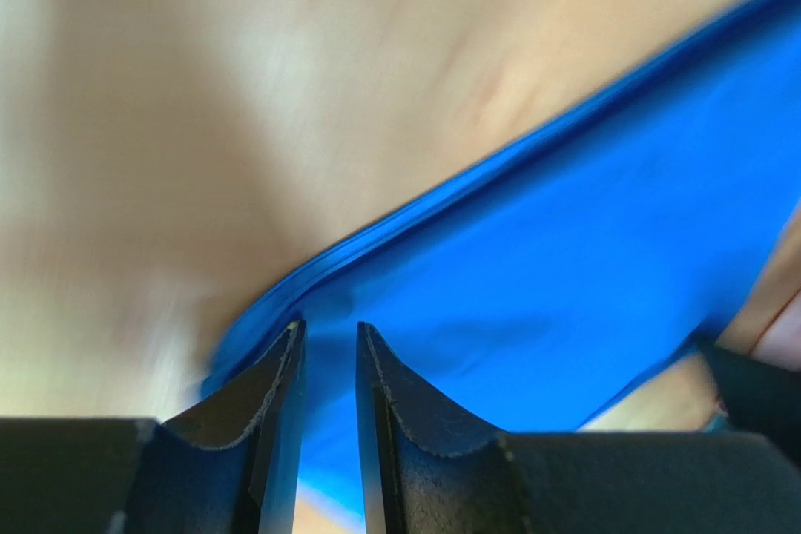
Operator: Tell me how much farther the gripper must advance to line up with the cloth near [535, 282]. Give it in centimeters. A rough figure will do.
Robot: 4
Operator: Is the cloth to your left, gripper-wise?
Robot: No
